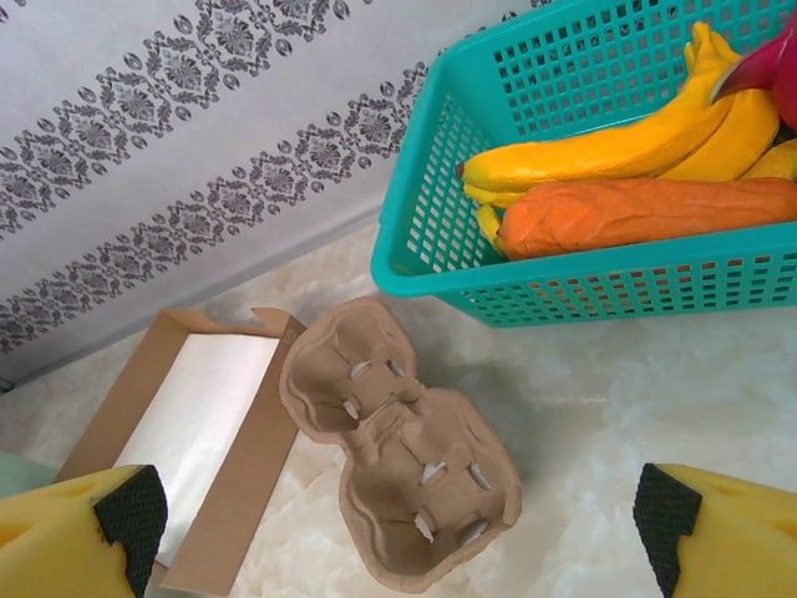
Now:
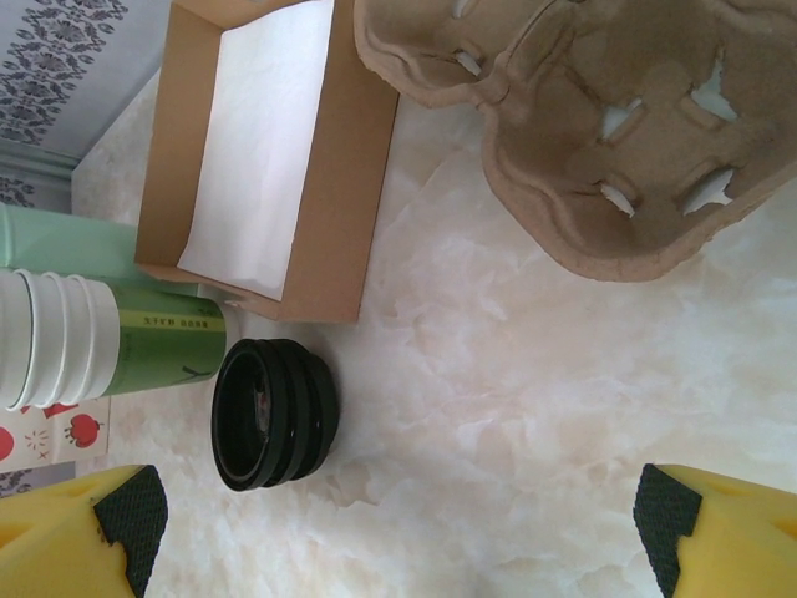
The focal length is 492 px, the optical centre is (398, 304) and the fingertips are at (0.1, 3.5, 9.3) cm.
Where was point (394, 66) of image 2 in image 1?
[299, 408]
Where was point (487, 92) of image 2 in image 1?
[353, 440]
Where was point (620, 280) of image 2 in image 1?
[402, 591]
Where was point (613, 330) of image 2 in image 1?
out of view
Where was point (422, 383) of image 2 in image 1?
out of view
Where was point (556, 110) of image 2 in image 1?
[392, 461]
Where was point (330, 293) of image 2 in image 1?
[212, 566]
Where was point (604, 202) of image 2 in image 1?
[413, 529]
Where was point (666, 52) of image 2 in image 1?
[458, 439]
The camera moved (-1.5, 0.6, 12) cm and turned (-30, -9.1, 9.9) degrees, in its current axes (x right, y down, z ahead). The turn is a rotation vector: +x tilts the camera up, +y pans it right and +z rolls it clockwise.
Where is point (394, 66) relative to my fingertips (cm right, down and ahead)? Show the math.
Same point in image 1: (299, 408)
Lens distortion: small
Without the rotation = (299, 408) rotated by (30, 9.1, -9.9) degrees = (375, 154)
Disparity in y = 154 - 66 = 88 px
Pixels from centre = 154 - 304 = -150 px
Depth = (focal length · move down - pixels from centre · move ahead) / disparity = (492 · 0.6 - (-150) · 12) / 88 = (295.2 - (-1800)) / 88 = 2095.2 / 88 = 23.8 cm
Right of the camera = (x - centre x) · depth / focal length = (394 - 398) · 23.8 / 492 = -0.2 cm
Down from the camera = (y - centre y) · depth / focal length = (66 - 304) · 23.8 / 492 = -11.5 cm
Offset = (right, down, depth) - fingertips = (-0.2, -11.5, 23.8) - (0.1, 3.5, 9.3) = (-0.3, -15.0, 14.5) cm
Between the fingers? no
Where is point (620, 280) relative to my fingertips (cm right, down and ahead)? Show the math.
Same point in image 1: (402, 591)
Lens distortion: small
Without the rotation = (402, 591) rotated by (30, 9.1, -9.9) degrees = (499, 299)
Disparity in x = 499 - 620 = -121 px
Pixels from centre = 499 - 398 = 101 px
Depth = (focal length · move right - pixels from centre · move ahead) / disparity = (492 · (-1.5) - 101 · 12) / (-121) = (-738 - 1212) / (-121) = -1950 / (-121) = 16.1 cm
Right of the camera = (x - centre x) · depth / focal length = (620 - 398) · 16.1 / 492 = 7.3 cm
Down from the camera = (y - centre y) · depth / focal length = (280 - 304) · 16.1 / 492 = -0.8 cm
Offset = (right, down, depth) - fingertips = (7.3, -0.8, 16.1) - (0.1, 3.5, 9.3) = (7.2, -4.3, 6.8) cm
Between the fingers? no
